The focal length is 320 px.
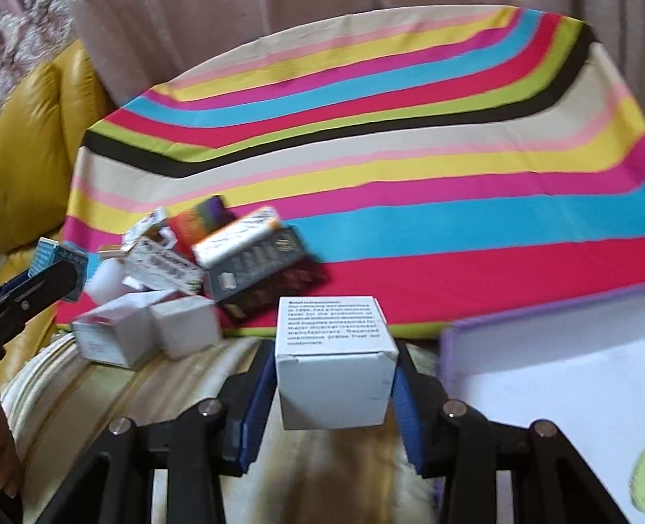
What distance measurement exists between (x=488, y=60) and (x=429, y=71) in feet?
0.380

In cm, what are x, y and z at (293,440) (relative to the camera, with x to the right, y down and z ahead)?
(-1.5, 8.6, 13.4)

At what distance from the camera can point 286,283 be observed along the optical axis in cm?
23.8

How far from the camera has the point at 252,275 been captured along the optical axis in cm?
22.7

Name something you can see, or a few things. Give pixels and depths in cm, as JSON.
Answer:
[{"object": "striped cloth", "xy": [381, 152], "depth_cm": 36.5}, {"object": "heaped boxes", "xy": [186, 265], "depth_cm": 27.6}]

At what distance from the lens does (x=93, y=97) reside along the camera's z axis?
47.0 cm

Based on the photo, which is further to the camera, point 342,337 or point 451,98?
point 451,98

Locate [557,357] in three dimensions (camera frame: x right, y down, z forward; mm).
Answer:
(171, 69, 175)

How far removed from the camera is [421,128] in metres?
0.385

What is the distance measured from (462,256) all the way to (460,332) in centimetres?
6.7

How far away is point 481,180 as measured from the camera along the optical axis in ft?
0.937

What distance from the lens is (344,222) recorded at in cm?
29.7

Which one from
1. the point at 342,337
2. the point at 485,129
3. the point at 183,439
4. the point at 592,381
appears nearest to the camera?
the point at 183,439

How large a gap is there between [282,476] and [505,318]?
16.6cm

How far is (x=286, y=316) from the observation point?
0.379 ft

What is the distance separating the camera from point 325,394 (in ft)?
0.333

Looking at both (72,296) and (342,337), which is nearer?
(342,337)

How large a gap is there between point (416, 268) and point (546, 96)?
355 mm
